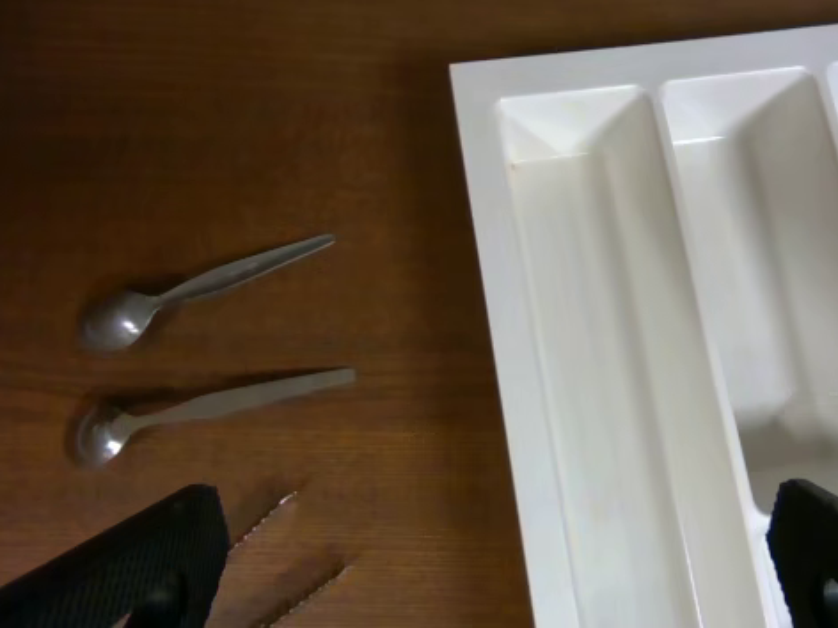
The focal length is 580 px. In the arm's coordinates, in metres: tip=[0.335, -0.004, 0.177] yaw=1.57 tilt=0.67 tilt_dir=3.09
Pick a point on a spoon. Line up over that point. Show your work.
Spoon: pixel (116, 323)
Where the gripper would land: (483, 462)
Offset right in the image ≈ -0.176 m
Offset up in the image ≈ 0.064 m
Image right, in the arm's axes = (cos(yaw), sin(yaw)) = (cos(1.57), sin(1.57)) = (0.001, 1.000)
Image up, in the arm's axes = (-sin(yaw), cos(yaw)) = (-1.000, 0.001)
Move = offset right × image right + offset up × image up = -0.176 × (0.001, 1.000) + 0.064 × (-1.000, 0.001) = (-0.064, -0.176) m
New position = tip + move = (0.335, -0.004) + (-0.064, -0.176) = (0.271, -0.180) m
Length of the move = √((-0.064)² + (-0.176)²) = 0.187 m
Lined up to begin with (within 0.02 m)? 0.187 ≥ 0.02, so no
